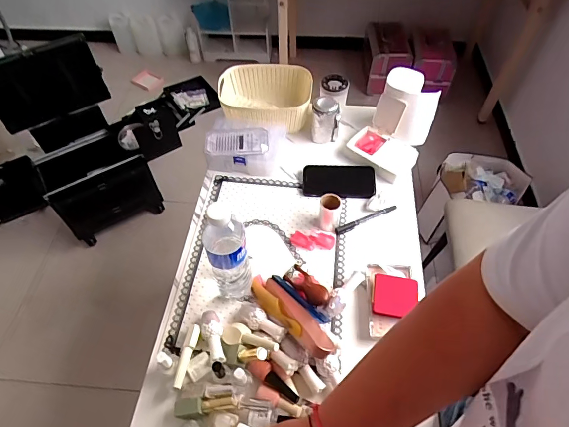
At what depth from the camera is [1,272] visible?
1.583 m

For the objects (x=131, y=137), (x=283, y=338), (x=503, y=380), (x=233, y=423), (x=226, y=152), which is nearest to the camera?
(x=503, y=380)

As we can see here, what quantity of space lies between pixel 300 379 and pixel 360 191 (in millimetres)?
397

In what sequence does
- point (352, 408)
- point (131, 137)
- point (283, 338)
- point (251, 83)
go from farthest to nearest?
point (131, 137), point (251, 83), point (283, 338), point (352, 408)

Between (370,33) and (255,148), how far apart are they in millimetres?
1538

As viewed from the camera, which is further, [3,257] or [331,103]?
[3,257]

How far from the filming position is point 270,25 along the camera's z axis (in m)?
2.077

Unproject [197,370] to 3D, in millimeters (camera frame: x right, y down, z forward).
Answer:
(-130, 235, 583)

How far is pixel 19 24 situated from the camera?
217.0 cm

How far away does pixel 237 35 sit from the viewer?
2192 millimetres

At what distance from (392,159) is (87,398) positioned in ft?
3.968

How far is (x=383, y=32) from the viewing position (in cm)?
211.7

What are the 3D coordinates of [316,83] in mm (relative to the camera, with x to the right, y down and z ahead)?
(205, -831, 2491)

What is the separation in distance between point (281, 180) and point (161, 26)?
5.847 ft

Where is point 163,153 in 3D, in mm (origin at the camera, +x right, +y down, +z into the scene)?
(-458, -228, 1473)

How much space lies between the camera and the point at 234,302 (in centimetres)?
67.4

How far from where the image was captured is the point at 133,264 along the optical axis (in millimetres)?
1737

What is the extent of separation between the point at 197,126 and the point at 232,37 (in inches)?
38.17

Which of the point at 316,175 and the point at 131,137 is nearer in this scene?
the point at 316,175

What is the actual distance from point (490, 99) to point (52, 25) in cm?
239.6

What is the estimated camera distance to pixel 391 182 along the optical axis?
32.23 inches

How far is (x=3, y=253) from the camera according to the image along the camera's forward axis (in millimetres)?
1582

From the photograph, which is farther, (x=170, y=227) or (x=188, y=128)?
(x=170, y=227)
